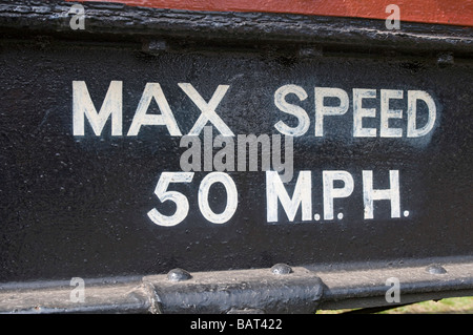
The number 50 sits 118.5 cm from the camera.
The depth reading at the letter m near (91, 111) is 114.0 cm.
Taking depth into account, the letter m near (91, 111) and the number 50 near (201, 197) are 20.2 cm apart.
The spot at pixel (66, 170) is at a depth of 113.1 cm.
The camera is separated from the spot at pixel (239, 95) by 120.1 cm.
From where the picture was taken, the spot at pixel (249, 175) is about 120.6 cm away.
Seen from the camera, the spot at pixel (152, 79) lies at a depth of 116.6 cm.
